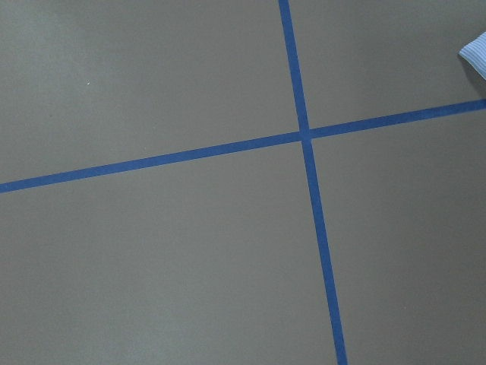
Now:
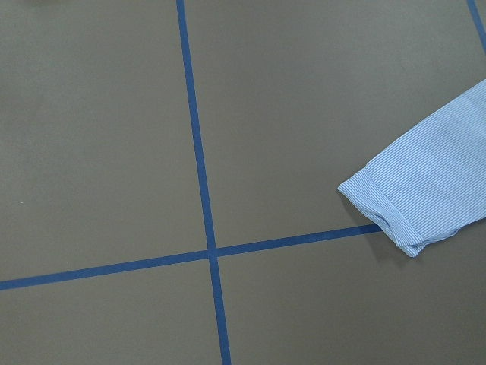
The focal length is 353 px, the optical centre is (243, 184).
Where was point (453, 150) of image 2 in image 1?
out of view
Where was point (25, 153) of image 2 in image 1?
[84, 27]
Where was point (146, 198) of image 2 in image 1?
[225, 74]
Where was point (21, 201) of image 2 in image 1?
[87, 83]
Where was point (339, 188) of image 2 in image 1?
[461, 52]
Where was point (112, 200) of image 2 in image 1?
[187, 77]
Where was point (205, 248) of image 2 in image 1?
[297, 129]
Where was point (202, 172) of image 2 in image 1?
[290, 40]
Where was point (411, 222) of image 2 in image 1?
out of view
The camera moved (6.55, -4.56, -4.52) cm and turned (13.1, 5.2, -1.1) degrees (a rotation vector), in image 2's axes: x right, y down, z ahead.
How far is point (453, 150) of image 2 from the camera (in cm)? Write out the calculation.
Same point in image 1: out of view, so can't triangulate
Depth by eye ≈ 43.5 cm
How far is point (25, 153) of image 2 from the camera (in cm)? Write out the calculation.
Same point in image 1: (84, 27)
Lens distortion: small
Corrected for the turn = (84, 27) rotated by (-13.1, -5.2, 1.1) degrees = (59, 108)
Shift in y = 108 − 153 = -45 px
Pixels from centre = 108 − 184 = -76 px
Depth = (focal length × move down − pixels from centre × move ahead) ÷ shift = (353 × (-4.56) − (-76) × (-4.52)) ÷ (-45) = (-1609.68 − 343.52) ÷ (-45) = -1953.2 ÷ (-45) = 43.4 cm
